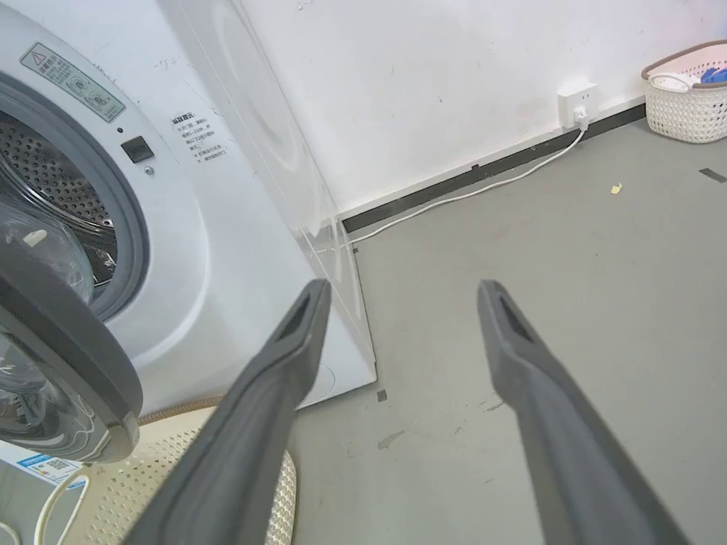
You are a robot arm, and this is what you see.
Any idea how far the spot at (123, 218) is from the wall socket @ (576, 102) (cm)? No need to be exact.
approx 102 cm

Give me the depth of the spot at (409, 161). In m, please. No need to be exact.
Close to 0.97 m.

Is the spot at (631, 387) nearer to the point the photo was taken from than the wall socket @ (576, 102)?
Yes.

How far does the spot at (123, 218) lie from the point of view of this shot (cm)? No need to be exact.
Depth: 42 cm.

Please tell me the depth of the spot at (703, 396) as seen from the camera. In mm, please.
450 mm.

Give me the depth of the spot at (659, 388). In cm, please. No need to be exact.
Around 48 cm.

